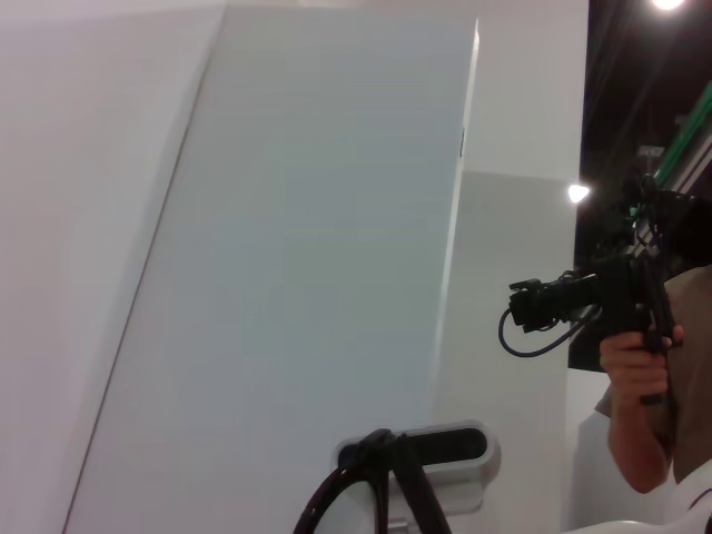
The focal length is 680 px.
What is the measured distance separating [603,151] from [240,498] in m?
4.041

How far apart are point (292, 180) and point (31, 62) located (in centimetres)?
35.7

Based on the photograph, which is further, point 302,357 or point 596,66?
point 596,66

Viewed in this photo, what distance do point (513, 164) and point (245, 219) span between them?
1220 millimetres

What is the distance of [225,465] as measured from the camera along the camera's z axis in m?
0.767

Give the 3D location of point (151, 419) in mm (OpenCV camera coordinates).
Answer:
(-228, 174, 790)

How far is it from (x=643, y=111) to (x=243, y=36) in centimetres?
350.4

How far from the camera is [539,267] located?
1.789m

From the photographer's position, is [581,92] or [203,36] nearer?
[203,36]

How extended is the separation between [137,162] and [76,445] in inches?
13.12

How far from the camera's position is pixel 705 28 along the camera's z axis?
11.268 ft

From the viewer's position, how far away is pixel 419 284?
2.727 feet

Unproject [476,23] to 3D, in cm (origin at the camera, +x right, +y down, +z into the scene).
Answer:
(17.9, -34.5, 95.5)

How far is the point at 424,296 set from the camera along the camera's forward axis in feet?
2.709

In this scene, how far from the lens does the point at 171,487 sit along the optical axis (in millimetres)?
761

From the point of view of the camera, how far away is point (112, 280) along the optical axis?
79.5 cm

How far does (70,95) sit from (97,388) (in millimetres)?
329

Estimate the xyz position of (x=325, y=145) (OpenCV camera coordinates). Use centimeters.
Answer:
(-3.1, -16.8, 91.2)

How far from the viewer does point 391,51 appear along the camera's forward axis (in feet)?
3.142

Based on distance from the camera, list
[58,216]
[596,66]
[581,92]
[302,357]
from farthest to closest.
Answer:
[596,66] > [581,92] > [302,357] > [58,216]

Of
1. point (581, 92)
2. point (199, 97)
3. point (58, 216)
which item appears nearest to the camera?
point (58, 216)

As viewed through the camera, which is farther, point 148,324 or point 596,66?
point 596,66

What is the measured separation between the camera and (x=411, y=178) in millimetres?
882
